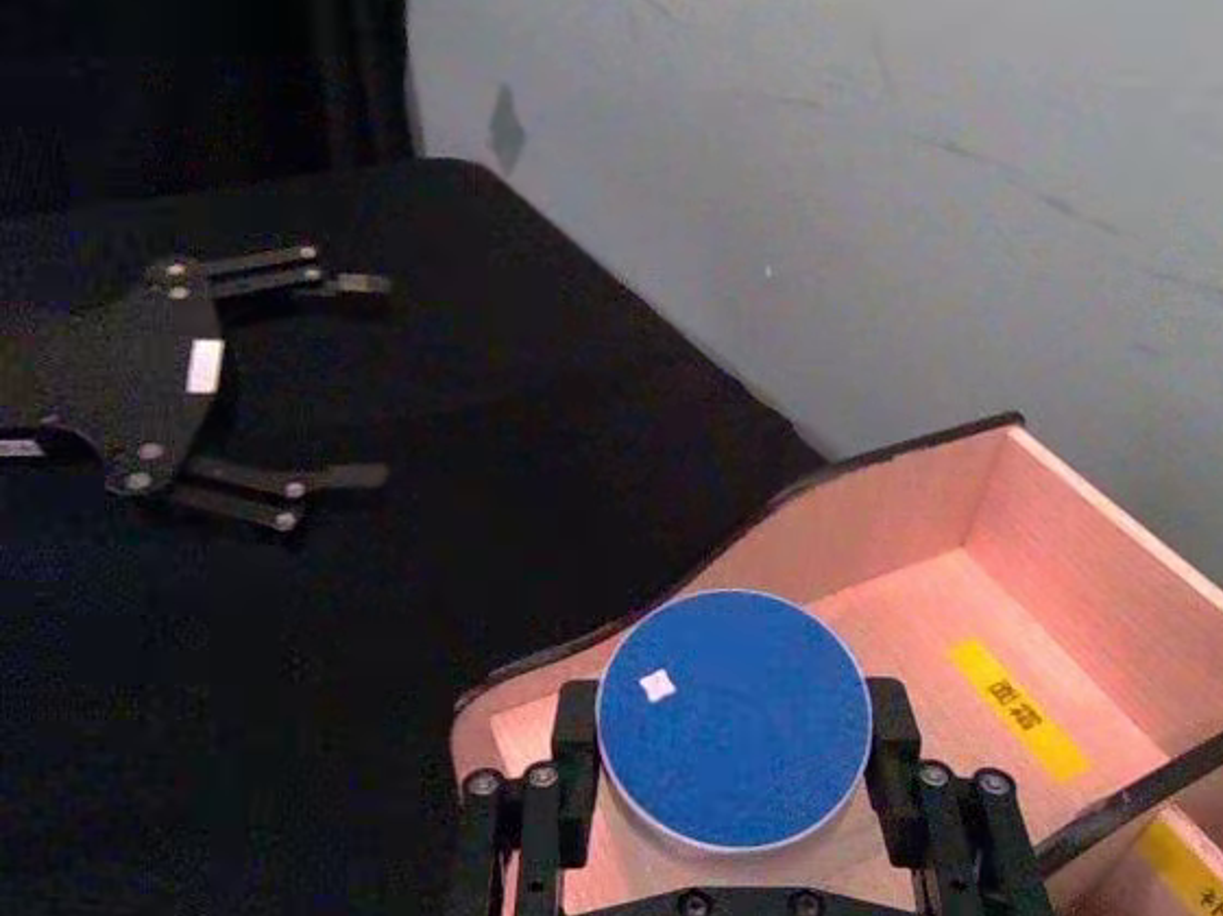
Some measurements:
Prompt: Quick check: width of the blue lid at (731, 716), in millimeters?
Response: 47 mm

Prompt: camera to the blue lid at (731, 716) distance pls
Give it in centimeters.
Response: 14.7 cm

